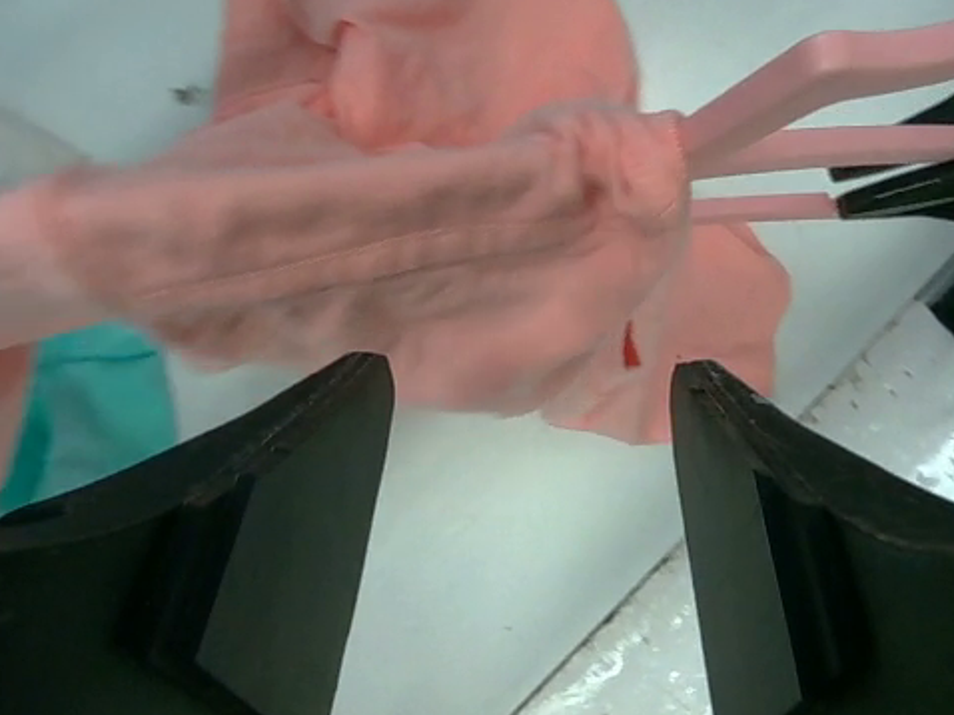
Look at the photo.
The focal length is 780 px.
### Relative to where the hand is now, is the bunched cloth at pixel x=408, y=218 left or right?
left

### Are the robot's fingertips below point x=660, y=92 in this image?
yes

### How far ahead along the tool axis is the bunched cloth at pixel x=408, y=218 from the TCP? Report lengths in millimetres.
20

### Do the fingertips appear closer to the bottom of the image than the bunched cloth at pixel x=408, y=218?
yes

